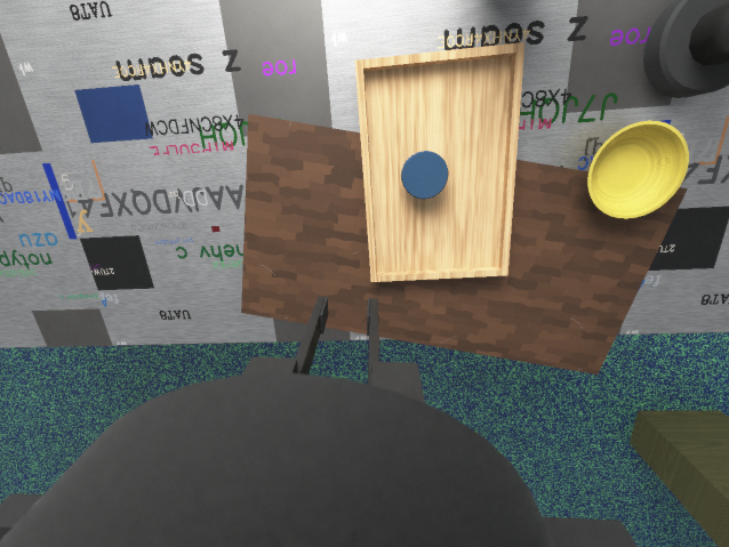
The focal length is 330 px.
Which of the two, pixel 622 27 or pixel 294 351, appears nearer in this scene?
pixel 622 27

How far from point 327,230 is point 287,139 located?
0.347ft

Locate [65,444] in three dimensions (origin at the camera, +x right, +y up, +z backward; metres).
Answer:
(-1.469, -0.845, -1.607)

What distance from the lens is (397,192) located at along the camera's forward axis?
360 mm

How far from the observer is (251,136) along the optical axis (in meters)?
0.353

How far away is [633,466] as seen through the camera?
142.8 cm

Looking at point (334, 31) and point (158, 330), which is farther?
point (158, 330)

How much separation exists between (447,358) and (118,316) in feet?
3.706

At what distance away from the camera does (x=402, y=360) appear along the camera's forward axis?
1325 millimetres

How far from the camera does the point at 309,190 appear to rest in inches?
14.48

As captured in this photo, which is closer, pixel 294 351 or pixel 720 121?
pixel 720 121

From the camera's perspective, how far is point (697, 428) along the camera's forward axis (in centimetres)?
122.6

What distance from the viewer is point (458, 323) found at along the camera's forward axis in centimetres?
41.0

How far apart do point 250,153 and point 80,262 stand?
272mm

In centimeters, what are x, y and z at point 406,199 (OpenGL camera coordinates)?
(4.7, 8.2, -36.1)

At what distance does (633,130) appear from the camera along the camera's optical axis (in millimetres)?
313

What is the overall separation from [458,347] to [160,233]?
15.71 inches
